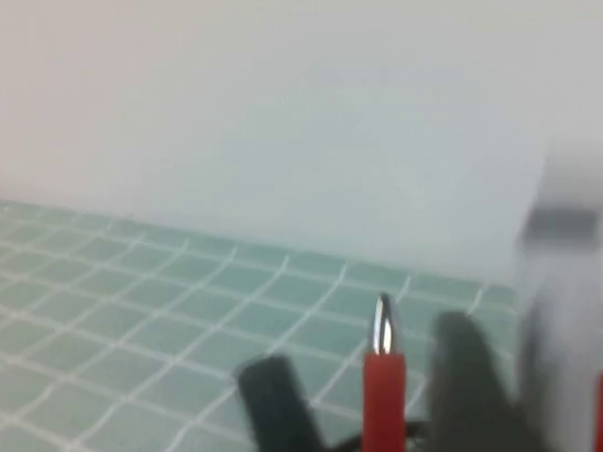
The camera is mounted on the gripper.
Operator: At what distance from the camera does the spot at pixel column 434, row 179 appear, in inches?
Robot: 17.0in from the camera.
Operator: Given the spot at pixel column 592, row 53 and the spot at pixel column 381, row 184, return the one closer to the camera.
Robot: Looks like the spot at pixel column 592, row 53.
Operator: Is the spot at pixel column 514, row 48 more in the foreground than the spot at pixel column 237, row 96? Write 1 for yes and 0 for no.
Robot: 1
Operator: How far away from the viewer does the spot at pixel column 8, row 244 sit, in inches?
Robot: Maybe 22.9in.
Operator: distance from camera to the spot at pixel column 326, row 361, in inches?
Robot: The spot at pixel column 326, row 361 sits about 14.1in away.
Operator: Now find how far the spot at pixel column 381, row 184 is from the spot at pixel column 326, row 361. In inches, please.
Robot: 5.7in
